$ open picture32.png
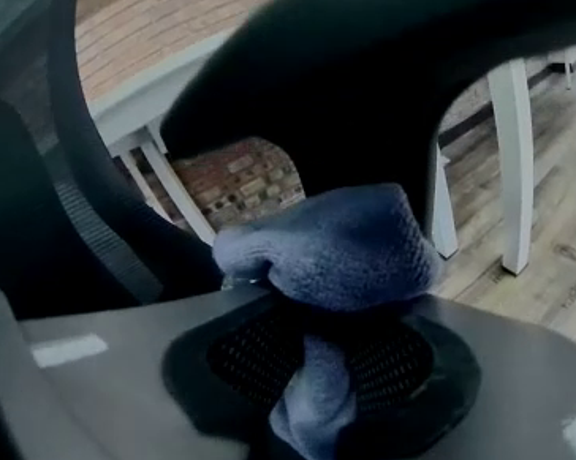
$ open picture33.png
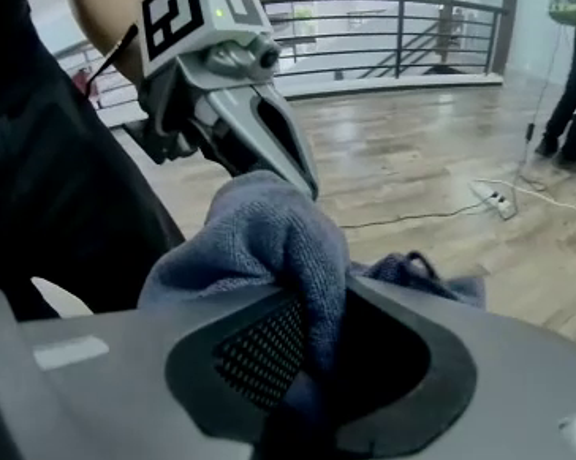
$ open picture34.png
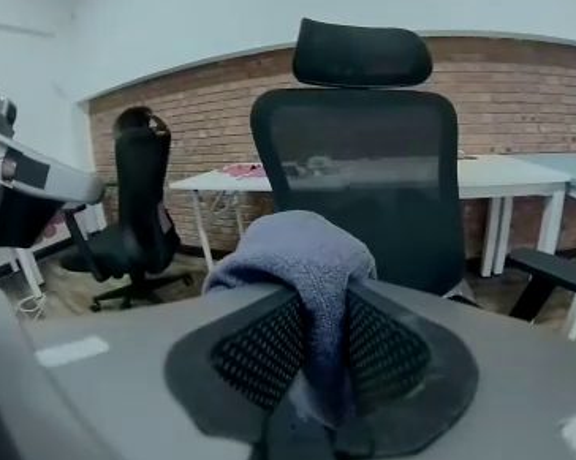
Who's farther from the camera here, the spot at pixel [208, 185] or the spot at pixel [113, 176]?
The spot at pixel [113, 176]
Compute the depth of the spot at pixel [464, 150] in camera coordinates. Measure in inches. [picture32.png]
37.5in
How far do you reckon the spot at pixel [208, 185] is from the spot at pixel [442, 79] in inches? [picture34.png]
49.7in
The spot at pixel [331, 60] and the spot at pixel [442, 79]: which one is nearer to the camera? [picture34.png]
The spot at pixel [331, 60]
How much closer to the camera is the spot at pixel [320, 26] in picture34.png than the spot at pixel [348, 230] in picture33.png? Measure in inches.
25.0in
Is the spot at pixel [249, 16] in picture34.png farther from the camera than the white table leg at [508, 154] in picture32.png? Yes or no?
Yes
